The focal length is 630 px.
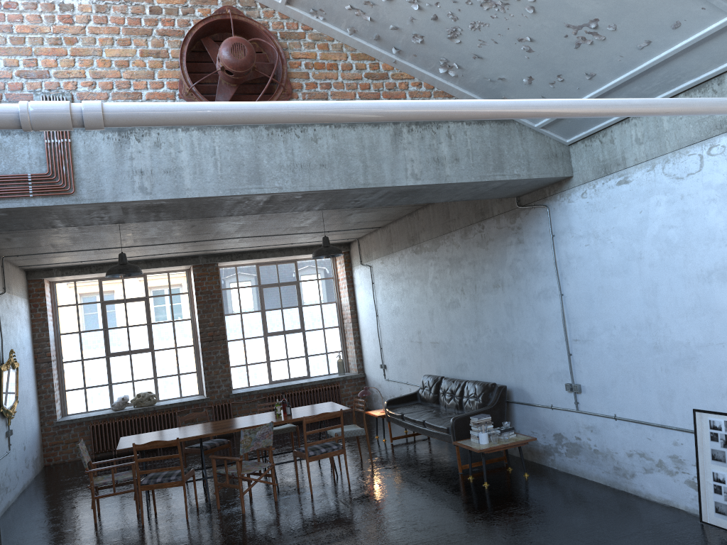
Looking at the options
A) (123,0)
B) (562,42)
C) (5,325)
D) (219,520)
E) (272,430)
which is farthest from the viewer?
(5,325)

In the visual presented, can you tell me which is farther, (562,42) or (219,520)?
(219,520)

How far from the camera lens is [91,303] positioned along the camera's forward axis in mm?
13681

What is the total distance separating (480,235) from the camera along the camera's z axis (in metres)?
9.01

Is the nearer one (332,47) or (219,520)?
(332,47)

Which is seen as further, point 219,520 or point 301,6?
point 219,520

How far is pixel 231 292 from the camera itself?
1468 centimetres

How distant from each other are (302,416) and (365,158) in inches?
162

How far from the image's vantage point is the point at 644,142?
19.5ft

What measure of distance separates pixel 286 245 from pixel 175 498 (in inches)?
251

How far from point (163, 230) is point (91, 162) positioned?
15.1 feet

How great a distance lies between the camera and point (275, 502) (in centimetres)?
786

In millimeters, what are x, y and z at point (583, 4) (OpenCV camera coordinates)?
(1692, -2064, 4849)

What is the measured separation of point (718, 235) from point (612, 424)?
8.05 ft

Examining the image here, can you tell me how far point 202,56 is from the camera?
6159 millimetres

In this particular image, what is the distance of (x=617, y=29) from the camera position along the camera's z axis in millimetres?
4997

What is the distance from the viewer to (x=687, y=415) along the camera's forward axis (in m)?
5.77

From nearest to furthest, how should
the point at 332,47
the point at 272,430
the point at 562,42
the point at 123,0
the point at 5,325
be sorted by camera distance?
the point at 562,42 → the point at 123,0 → the point at 332,47 → the point at 272,430 → the point at 5,325

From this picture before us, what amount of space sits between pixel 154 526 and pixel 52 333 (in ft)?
23.1

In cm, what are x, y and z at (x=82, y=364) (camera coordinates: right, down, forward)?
(-602, 197, 1350)

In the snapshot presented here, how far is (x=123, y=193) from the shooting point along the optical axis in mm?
5453

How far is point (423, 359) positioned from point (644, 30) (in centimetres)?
739

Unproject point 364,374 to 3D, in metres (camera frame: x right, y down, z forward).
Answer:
(0.02, 2.36, 14.58)
